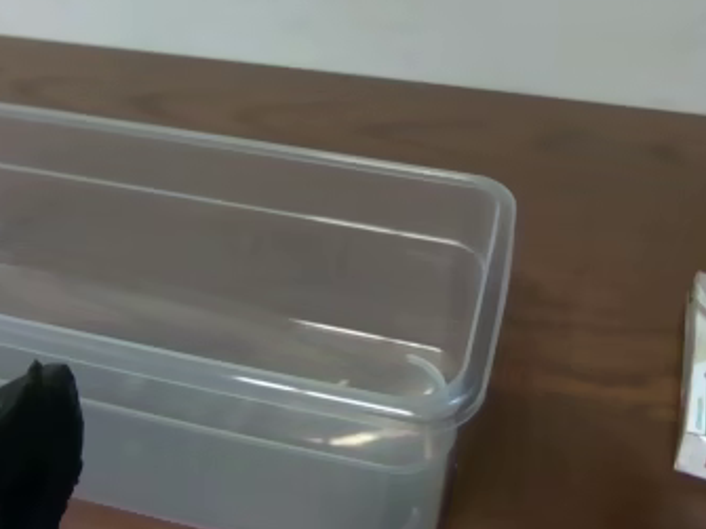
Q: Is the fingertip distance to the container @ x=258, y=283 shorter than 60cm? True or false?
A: true
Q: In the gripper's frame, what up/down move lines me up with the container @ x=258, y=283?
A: down 12.4cm
